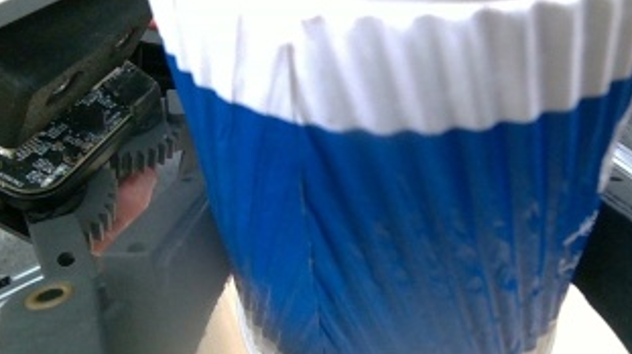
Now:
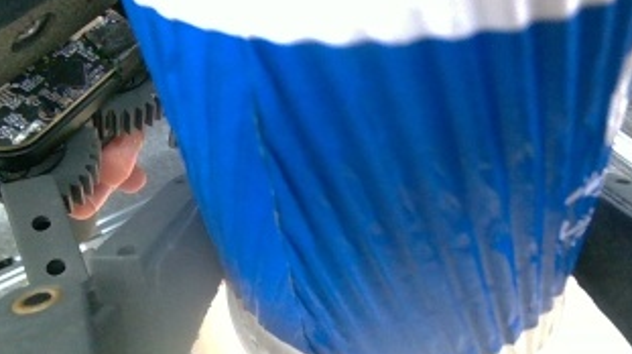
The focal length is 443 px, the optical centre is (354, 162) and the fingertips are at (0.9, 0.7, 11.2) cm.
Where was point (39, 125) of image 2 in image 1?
[64, 168]
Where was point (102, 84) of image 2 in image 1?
[119, 128]
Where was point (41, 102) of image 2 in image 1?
[65, 147]
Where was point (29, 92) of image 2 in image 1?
[55, 139]
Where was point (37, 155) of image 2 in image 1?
[61, 196]
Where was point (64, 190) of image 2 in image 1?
[85, 227]
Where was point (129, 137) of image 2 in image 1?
[142, 175]
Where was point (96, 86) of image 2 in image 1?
[114, 131]
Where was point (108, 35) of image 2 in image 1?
[124, 84]
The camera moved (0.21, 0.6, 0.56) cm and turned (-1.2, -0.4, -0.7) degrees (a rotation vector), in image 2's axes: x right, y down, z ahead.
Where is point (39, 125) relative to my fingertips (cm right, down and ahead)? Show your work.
Same point in image 1: (64, 168)
Lens distortion: small
With the camera's turn undone = (64, 168) rotated by (1.2, 0.4, 0.7) degrees = (68, 155)
Parallax in y = 155 - 125 = 30 px
Pixels from centre = 155 - 162 = -7 px
Depth = (focal length * move down - pixels from centre * move ahead) / parallax = (443 * 0.6 - (-7) * 0.56) / 30 = (265.8 - (-3.92)) / 30 = 269.72 / 30 = 9.0 cm
Right of the camera = (x - centre x) * depth / focal length = (39 - 354) * 9.0 / 443 = -6.4 cm
Down from the camera = (y - centre y) * depth / focal length = (125 - 162) * 9.0 / 443 = -0.8 cm
Offset = (right, down, depth) - fingertips = (-6.4, -0.8, 9.0) - (0.9, 0.7, 11.2) = (-7.3, -1.5, -2.2) cm
Between the fingers? no
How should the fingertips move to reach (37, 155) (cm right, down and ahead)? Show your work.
Same point in image 1: (61, 196)
Lens distortion: small
With the camera's turn undone = (61, 196) rotated by (1.2, 0.4, 0.7) degrees = (65, 183)
Parallax in x = 65 - 37 = 28 px
Pixels from centre = 65 - 354 = -289 px
Depth = (focal length * move right - pixels from centre * move ahead) / parallax = (443 * 0.21 - (-289) * 0.56) / 28 = (93.03 - (-161.84)) / 28 = 254.87 / 28 = 9.1 cm
Right of the camera = (x - centre x) * depth / focal length = (37 - 354) * 9.1 / 443 = -6.5 cm
Down from the camera = (y - centre y) * depth / focal length = (155 - 162) * 9.1 / 443 = -0.1 cm
Offset = (right, down, depth) - fingertips = (-6.5, -0.1, 9.1) - (0.9, 0.7, 11.2) = (-7.4, -0.8, -2.1) cm
Between the fingers? no
